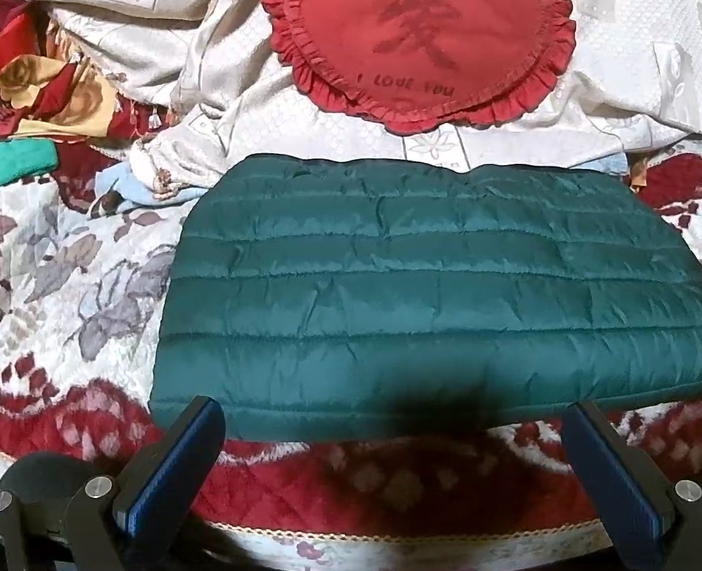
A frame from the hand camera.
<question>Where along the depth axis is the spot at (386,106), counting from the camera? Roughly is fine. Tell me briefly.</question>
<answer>Measured from the camera, the spot at (386,106) is 54 cm away.</answer>
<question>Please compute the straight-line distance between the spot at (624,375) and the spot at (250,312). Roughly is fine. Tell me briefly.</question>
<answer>distance from the spot at (624,375) to the spot at (250,312) is roughly 25 cm</answer>
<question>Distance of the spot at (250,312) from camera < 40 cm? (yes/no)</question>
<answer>yes</answer>
